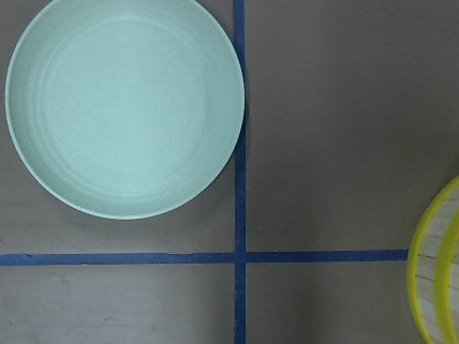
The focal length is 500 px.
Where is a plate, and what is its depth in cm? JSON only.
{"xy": [124, 93], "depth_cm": 43.7}
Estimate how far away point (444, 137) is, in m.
0.442
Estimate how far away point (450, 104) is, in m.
0.440
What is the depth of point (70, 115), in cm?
43.8
